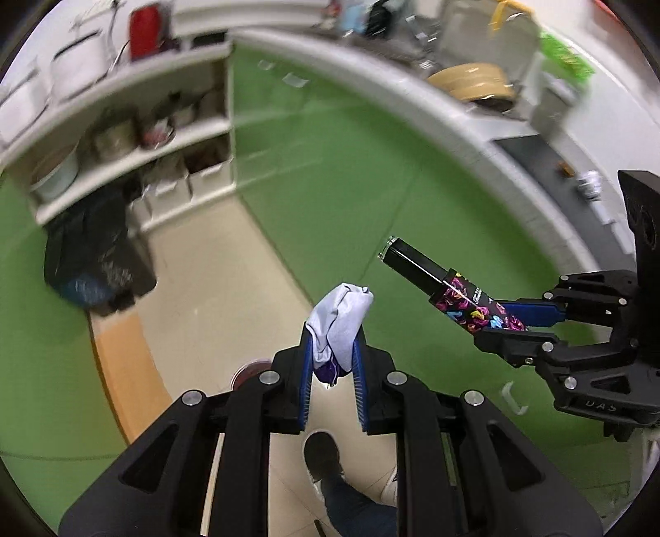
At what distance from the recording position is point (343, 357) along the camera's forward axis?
0.104m

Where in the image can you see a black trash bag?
[95,255]

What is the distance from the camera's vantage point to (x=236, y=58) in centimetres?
55.8

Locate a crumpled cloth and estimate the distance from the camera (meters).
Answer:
(340,318), 0.107 meters

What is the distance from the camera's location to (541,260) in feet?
0.661

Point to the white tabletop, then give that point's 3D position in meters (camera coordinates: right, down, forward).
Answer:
(413, 94), at (0.103, -0.211, 0.247)

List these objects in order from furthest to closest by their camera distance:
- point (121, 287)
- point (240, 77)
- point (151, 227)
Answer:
point (151, 227) → point (121, 287) → point (240, 77)

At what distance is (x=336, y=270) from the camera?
2.138 ft

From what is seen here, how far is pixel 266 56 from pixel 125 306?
1037 millimetres

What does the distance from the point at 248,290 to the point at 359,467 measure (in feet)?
2.580

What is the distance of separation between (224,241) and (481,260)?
1.022 metres

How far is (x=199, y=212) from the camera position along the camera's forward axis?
109.8cm

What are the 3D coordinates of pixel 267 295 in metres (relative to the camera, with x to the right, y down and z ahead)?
(-0.239, 0.109, 0.963)

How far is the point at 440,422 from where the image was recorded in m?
0.061

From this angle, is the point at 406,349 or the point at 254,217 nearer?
the point at 406,349

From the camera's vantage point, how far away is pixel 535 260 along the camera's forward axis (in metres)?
0.209

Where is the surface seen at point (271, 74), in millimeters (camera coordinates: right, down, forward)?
(-137, -454, 461)

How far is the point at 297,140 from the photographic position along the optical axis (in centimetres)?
52.1

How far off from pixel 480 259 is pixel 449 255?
5.1 centimetres

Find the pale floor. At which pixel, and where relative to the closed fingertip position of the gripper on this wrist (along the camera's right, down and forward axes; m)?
(231, 288), offset (-0.385, 0.050, 0.821)

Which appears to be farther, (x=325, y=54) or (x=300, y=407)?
(x=325, y=54)
